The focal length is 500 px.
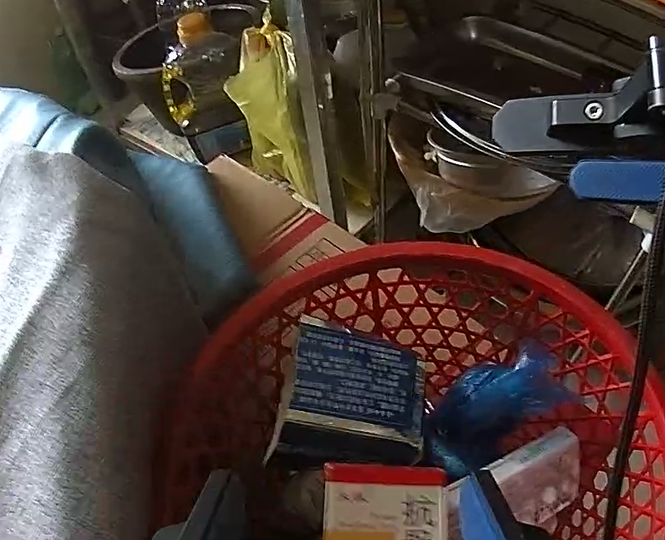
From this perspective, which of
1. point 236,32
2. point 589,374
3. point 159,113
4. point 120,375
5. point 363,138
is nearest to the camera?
point 120,375

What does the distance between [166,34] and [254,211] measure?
62.2cm

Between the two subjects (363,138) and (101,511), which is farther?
(363,138)

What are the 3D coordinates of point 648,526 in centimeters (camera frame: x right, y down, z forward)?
(15.0, 11.4, 17.8)

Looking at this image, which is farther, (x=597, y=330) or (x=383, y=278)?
(x=383, y=278)

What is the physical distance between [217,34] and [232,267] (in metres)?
0.47

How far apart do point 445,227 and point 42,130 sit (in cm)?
45.3

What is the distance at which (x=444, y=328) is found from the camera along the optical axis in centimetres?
28.4

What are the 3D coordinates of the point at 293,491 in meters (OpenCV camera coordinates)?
(-0.018, 0.100, 0.212)

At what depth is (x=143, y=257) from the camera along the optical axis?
21.4cm

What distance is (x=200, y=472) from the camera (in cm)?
20.4

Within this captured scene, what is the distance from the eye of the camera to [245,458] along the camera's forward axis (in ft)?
0.77

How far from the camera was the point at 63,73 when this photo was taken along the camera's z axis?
1.34 metres

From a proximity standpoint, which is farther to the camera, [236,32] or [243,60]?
[236,32]

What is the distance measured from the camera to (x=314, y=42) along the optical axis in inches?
18.27

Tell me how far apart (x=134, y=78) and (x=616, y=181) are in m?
0.83

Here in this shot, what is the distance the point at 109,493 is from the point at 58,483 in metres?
0.02

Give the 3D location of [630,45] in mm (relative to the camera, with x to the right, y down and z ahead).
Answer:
(430, -355, 599)

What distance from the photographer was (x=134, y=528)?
14.0 centimetres

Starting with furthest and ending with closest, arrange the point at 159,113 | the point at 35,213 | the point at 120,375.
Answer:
1. the point at 159,113
2. the point at 35,213
3. the point at 120,375

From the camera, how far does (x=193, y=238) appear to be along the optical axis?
41.7cm

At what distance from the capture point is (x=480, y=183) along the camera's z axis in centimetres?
55.6

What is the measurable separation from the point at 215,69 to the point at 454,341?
61.6cm
